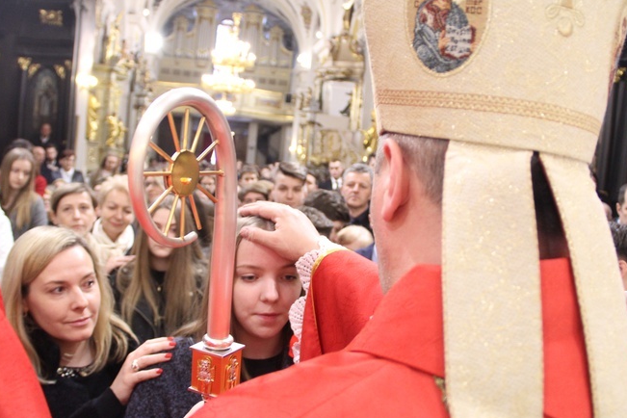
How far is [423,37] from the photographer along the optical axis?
1.04 meters

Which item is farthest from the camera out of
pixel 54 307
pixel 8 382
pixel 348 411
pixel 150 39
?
pixel 150 39

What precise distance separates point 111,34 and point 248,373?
16.8 metres

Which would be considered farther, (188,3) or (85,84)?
(188,3)

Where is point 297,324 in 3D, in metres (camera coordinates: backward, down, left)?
(-1.68, 0.30, 0.04)

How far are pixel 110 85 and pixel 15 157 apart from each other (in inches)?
514

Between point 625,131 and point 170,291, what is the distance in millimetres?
6590

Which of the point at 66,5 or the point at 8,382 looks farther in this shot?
the point at 66,5

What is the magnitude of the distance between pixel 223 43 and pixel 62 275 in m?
15.0

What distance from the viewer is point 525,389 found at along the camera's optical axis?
34.3 inches

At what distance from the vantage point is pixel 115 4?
63.8 ft

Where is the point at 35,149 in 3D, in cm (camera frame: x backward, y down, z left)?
(-1013, -95, 445)

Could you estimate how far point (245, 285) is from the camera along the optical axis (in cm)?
190

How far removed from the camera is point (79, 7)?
1372cm

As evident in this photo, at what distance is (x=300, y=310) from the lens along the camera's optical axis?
66.8 inches

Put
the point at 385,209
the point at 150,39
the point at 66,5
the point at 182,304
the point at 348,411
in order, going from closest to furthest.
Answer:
the point at 348,411 → the point at 385,209 → the point at 182,304 → the point at 66,5 → the point at 150,39

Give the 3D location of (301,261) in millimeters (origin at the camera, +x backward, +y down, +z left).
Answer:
(-1657, 137, 30)

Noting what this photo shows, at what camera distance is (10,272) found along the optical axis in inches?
89.5

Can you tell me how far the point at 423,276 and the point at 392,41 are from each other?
409mm

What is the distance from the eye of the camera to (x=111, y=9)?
18224 millimetres

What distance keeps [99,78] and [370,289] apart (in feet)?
56.4

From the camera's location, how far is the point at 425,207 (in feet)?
3.31

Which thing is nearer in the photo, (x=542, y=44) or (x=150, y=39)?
(x=542, y=44)
